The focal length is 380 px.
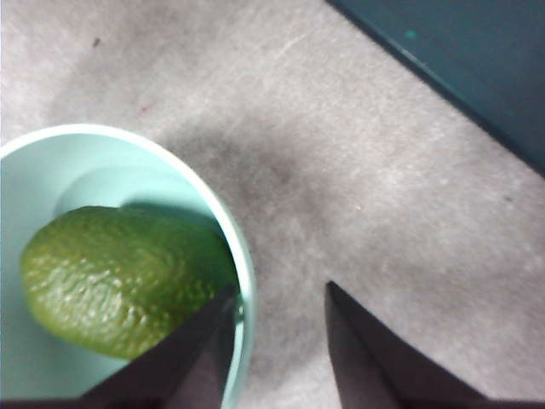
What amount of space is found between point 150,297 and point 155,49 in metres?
0.122

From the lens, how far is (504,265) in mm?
149

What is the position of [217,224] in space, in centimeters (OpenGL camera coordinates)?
(-2.6, -0.9, -15.9)

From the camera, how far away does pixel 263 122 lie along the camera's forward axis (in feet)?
0.564

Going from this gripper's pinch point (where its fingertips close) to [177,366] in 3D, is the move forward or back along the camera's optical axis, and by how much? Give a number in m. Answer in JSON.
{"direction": "back", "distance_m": 0.047}

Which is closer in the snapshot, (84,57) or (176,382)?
(176,382)

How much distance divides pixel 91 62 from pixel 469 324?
208 millimetres

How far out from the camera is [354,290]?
16.0cm

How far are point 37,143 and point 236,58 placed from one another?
8.9cm

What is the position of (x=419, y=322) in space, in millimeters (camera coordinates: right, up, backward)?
(56, -48, -155)

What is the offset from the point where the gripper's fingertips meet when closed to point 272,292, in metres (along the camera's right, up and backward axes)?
(-0.004, -0.009, -0.044)

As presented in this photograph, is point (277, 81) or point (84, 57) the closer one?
point (277, 81)

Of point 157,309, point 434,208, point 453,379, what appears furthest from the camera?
point 434,208

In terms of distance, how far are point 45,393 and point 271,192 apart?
0.120 m

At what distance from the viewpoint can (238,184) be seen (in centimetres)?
17.3

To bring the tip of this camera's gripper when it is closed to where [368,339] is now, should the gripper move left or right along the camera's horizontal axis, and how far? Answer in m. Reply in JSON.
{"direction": "right", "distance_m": 0.019}

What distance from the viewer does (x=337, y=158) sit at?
6.47 inches

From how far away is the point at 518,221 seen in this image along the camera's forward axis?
0.489 feet

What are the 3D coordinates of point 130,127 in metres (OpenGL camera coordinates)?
(-0.071, 0.036, -0.185)

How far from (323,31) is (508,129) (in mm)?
85

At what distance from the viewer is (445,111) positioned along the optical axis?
15.7 centimetres

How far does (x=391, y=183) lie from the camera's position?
159mm

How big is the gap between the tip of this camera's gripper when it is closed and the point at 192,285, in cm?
3.0

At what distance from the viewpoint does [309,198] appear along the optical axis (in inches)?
6.54

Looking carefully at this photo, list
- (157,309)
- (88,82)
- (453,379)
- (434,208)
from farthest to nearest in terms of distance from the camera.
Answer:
1. (88,82)
2. (434,208)
3. (157,309)
4. (453,379)

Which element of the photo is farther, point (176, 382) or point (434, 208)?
point (434, 208)

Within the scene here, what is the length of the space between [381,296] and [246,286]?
0.233 feet
